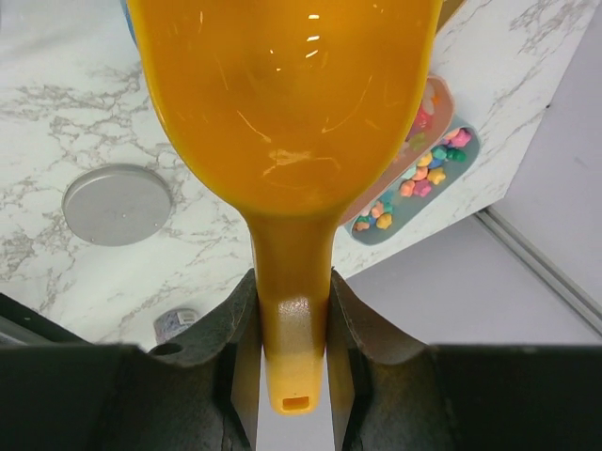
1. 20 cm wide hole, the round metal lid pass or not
Yes
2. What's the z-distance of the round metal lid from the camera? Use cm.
31.1 cm
